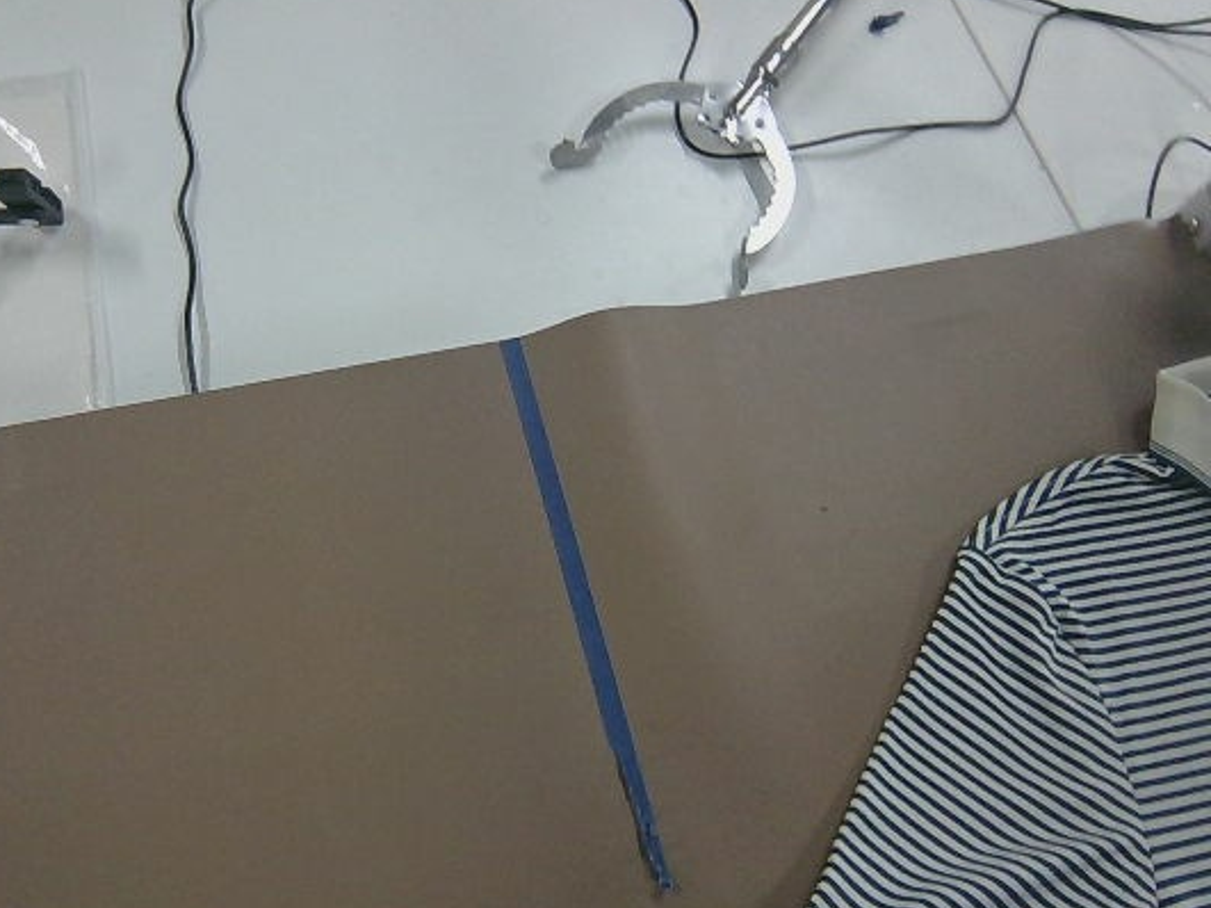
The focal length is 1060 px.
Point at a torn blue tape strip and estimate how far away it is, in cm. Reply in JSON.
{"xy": [564, 537], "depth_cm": 47.4}
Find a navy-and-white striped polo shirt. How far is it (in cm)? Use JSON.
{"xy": [1020, 856], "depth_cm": 42.4}
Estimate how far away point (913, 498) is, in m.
0.491
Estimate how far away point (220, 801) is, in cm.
42.2
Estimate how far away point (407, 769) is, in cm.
43.0
